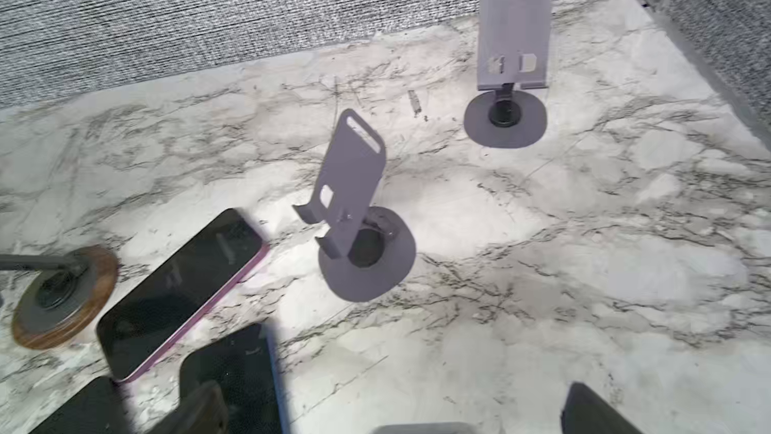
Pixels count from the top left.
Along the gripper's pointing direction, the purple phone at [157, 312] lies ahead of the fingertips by 16.9 centimeters.
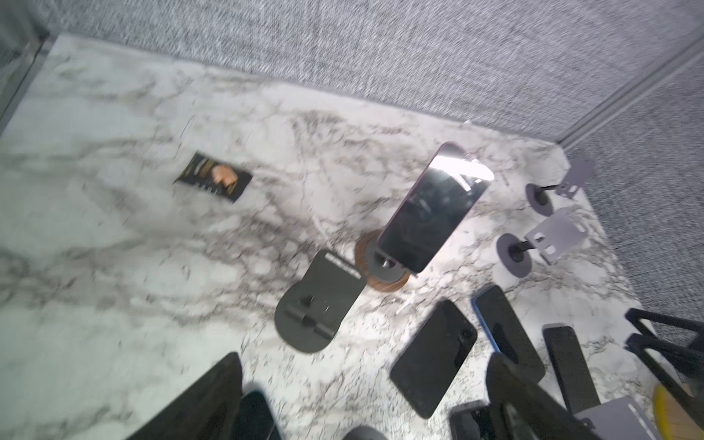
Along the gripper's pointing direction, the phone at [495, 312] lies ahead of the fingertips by 23.4 centimeters.
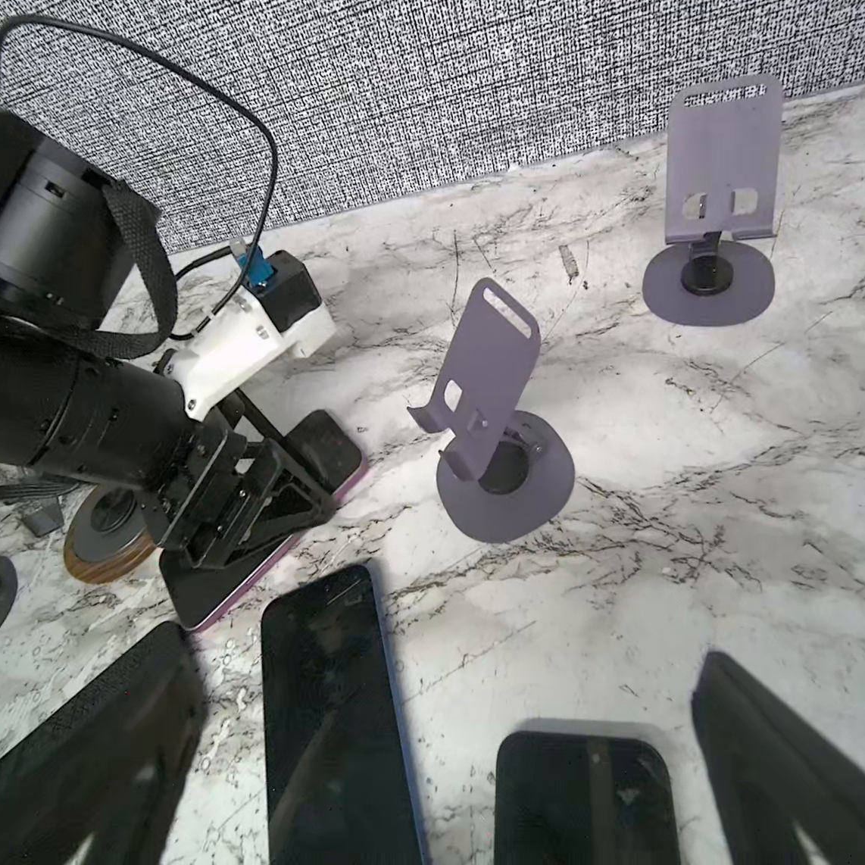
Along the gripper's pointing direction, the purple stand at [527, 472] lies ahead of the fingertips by 20.3 centimeters.
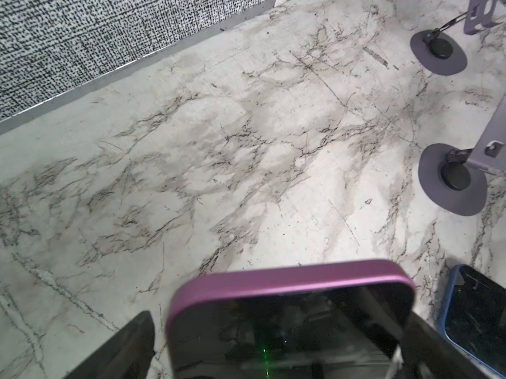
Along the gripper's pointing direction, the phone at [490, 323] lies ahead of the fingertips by 8.5 centimeters.
